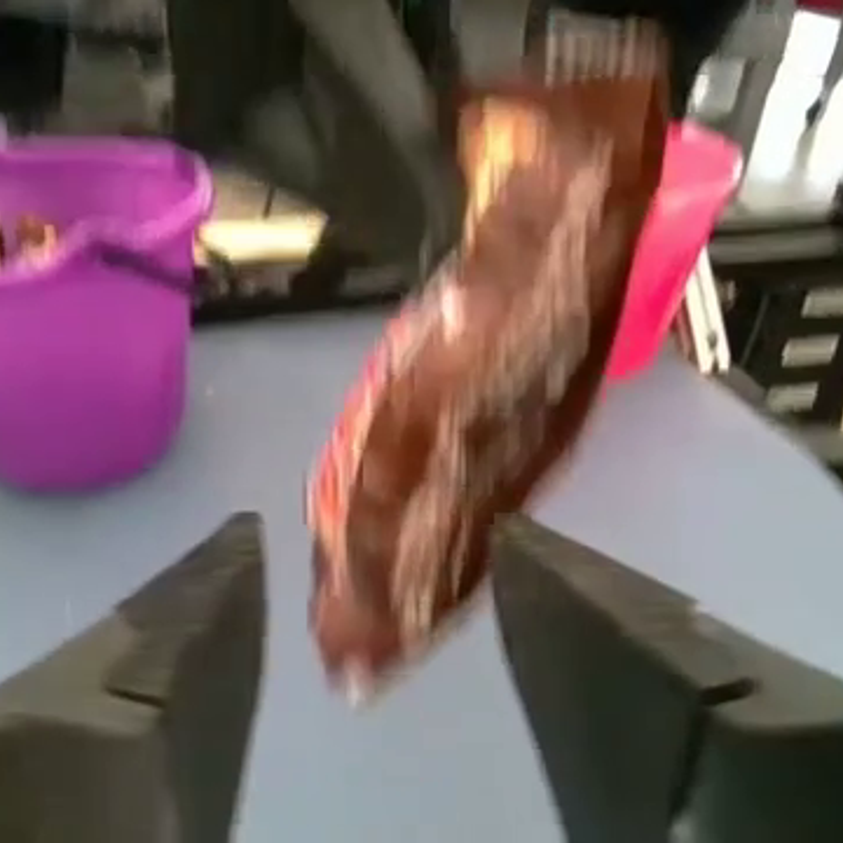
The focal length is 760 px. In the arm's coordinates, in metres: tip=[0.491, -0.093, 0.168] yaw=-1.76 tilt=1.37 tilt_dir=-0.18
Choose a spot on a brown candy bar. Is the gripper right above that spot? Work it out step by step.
Brown candy bar: pixel (471, 401)
Going straight down, the gripper lands at: (382, 561)
Gap right in the picture ≈ 0.013 m
Gap up in the picture ≈ 0.009 m
Picture right, in the arm's axes = (cos(yaw), sin(yaw)) = (cos(-1.76), sin(-1.76)) = (-0.188, -0.982)
Picture up, in the arm's axes = (-sin(yaw), cos(yaw)) = (0.982, -0.188)
Move = gap right · picture right + gap up · picture up = 0.013 · (-0.188, -0.982) + 0.009 · (0.982, -0.188) = (0.006, -0.014) m
New position = tip + move = (0.491, -0.093) + (0.006, -0.014) = (0.497, -0.107) m
Length of the move = √(0.006² + (-0.014)²) = 0.015 m
Lined up (within 0.02 m)? 0.015 < 0.02, so yes
